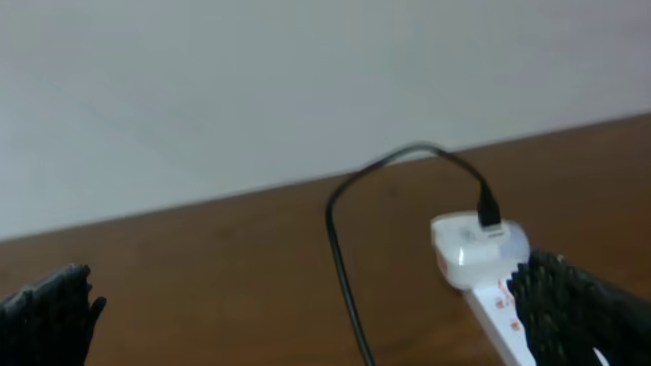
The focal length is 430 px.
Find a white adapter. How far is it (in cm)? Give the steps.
Pixel: (483, 252)
Endpoints: (438, 256), (526, 237)
Size in the image = √((526 - 438)² + (256 - 237)²) = 90 px
True size ≈ 7.0 cm
Depth = focal length × true size / size in the image = 430 × 7.0 / 90 = 33.4 cm
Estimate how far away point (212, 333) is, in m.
0.40
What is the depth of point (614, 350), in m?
0.07
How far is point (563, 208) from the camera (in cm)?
45.8
